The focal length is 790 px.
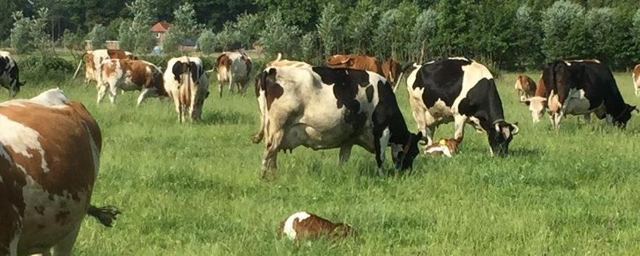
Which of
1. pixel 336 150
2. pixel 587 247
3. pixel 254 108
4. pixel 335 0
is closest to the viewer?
pixel 587 247

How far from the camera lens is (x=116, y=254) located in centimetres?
657

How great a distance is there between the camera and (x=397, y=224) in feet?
25.7

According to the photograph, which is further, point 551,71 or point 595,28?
point 595,28

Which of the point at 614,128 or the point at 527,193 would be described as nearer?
the point at 527,193

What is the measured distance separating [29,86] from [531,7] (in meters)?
42.6

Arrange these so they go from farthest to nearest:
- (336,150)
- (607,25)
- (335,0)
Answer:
(335,0) > (607,25) > (336,150)

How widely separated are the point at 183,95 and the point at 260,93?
8.61m

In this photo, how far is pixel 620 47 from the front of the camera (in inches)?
2039

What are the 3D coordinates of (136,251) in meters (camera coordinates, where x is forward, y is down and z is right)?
(6.71, 1.05, -1.55)

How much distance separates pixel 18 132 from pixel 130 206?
414cm

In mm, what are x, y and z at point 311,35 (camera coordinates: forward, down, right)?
(56594, -6647, -619)

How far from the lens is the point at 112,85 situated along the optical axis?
77.6 ft

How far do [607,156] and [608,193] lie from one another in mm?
3082

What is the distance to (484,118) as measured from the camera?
44.9ft

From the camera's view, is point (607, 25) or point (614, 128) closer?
point (614, 128)

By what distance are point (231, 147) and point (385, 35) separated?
3970 cm

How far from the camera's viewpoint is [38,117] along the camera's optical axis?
4.85m

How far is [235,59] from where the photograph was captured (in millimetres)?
30125

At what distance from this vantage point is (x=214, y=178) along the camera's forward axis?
10.2 m

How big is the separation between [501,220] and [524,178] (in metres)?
2.59

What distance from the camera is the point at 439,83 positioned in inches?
562

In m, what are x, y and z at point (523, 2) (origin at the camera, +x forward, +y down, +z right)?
(68.81, -10.90, 17.64)
